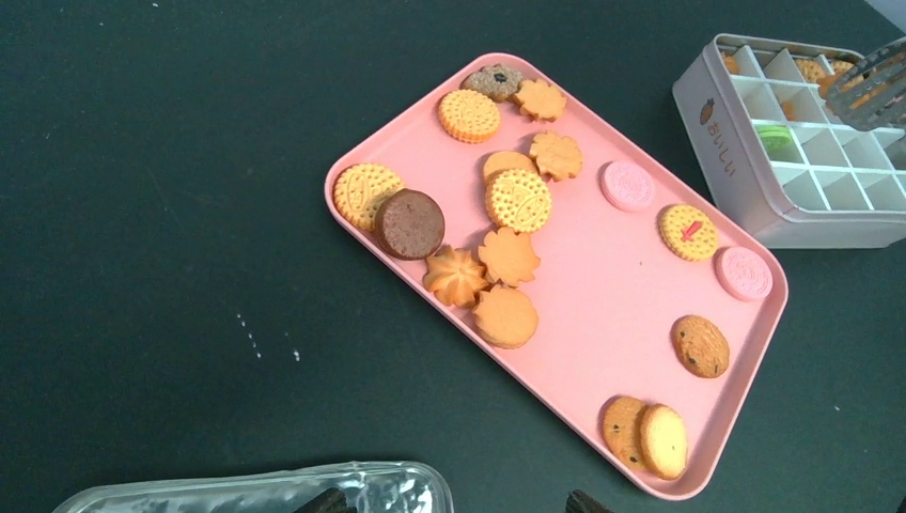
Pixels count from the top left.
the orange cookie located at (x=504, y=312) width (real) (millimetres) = 39
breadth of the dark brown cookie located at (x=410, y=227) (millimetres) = 44
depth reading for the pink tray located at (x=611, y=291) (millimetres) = 326
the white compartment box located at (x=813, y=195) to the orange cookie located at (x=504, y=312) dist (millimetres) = 267
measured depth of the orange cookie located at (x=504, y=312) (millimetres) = 283
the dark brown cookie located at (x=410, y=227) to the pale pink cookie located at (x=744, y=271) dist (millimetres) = 257
